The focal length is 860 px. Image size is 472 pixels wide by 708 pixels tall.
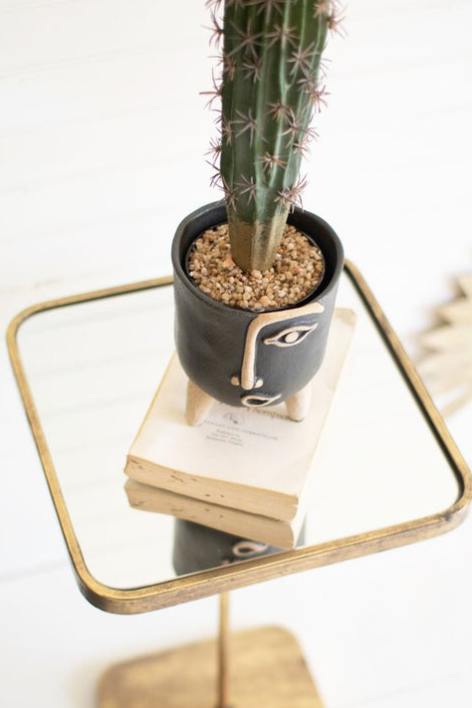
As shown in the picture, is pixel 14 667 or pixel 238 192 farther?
pixel 14 667

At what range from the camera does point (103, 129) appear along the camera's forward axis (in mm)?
1012

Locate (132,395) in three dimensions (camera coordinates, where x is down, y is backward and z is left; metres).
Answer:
(0.05, -1.00, 0.12)

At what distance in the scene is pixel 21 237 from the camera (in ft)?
3.56

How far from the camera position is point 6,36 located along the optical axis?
0.91 meters

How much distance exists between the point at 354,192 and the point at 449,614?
2.58ft

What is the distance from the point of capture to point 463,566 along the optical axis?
1.56 metres

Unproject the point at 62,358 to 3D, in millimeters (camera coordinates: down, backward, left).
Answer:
(6, -1039, 212)

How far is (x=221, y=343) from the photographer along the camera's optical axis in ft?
2.43

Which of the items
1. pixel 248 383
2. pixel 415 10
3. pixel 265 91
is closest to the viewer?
pixel 265 91

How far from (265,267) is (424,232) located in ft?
1.86

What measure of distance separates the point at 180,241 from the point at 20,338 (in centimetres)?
34

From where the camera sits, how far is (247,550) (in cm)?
84

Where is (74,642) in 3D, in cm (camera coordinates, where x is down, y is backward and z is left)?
(50, -144, 28)

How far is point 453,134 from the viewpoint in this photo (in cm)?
115

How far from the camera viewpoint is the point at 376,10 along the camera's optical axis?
1000mm

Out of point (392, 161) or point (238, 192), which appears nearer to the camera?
point (238, 192)

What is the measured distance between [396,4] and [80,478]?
2.10ft

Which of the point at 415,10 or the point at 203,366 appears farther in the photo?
the point at 415,10

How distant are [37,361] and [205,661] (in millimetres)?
666

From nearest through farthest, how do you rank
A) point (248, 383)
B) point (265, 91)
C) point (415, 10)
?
1. point (265, 91)
2. point (248, 383)
3. point (415, 10)

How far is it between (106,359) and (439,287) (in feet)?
1.89

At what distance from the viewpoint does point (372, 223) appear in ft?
4.02
